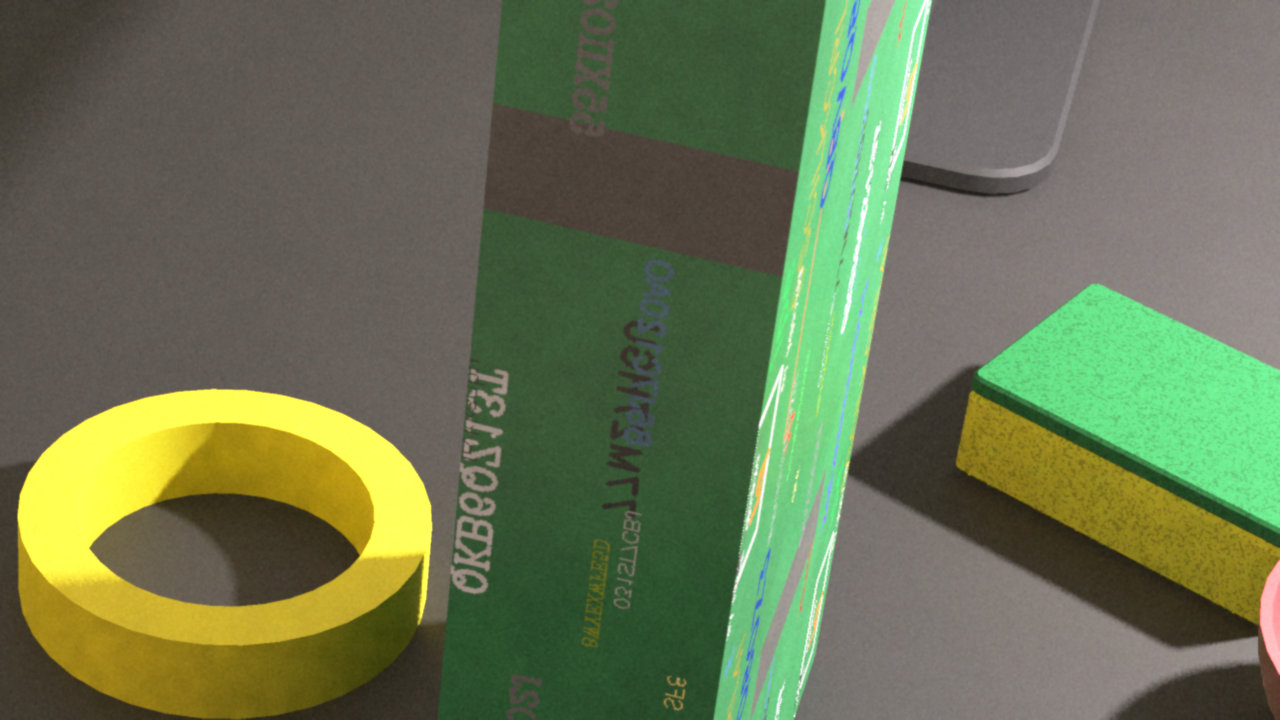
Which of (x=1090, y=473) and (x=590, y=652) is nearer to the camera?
(x=590, y=652)

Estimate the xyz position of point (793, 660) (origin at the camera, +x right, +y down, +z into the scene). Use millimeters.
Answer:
(37, 72, 765)

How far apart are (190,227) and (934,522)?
24.8 centimetres

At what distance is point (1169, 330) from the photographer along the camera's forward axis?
0.914 meters

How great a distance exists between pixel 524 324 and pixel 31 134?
1.533 feet

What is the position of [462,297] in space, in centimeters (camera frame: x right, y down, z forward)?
(-5.3, -1.9, 95.0)

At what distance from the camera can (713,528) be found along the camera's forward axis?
1.912 ft

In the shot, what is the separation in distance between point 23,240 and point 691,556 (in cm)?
41.7

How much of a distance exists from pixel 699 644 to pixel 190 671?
220 millimetres

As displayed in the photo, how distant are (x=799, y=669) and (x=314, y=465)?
0.148 m

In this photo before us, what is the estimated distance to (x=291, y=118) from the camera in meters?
1.023

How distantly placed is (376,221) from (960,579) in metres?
0.227

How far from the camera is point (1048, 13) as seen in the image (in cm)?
111.2

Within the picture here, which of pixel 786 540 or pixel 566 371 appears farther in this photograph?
pixel 786 540

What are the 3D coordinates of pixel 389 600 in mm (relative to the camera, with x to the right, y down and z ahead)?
(-63, 60, 798)

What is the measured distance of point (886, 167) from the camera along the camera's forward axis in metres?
0.703

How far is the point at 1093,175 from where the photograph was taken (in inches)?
41.16

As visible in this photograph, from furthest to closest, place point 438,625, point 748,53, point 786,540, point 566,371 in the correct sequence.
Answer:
point 438,625
point 786,540
point 566,371
point 748,53

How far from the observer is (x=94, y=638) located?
78.4cm

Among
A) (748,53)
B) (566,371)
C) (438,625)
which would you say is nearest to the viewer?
(748,53)

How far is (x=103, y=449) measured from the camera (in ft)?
2.734

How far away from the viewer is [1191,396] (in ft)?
2.913

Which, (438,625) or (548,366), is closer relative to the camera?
(548,366)
